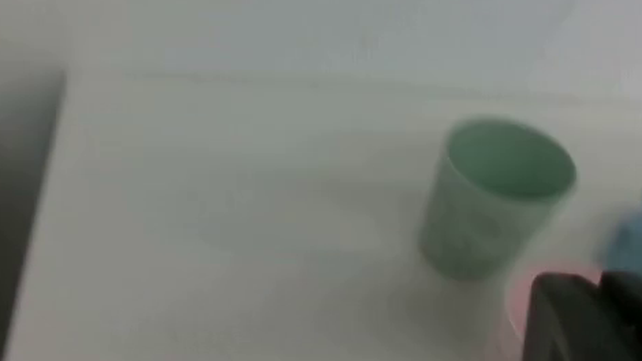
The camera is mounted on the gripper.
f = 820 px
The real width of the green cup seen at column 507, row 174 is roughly 6.6cm.
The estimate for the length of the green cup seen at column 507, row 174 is 10.7cm.
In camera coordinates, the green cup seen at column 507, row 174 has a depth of 52.9cm.
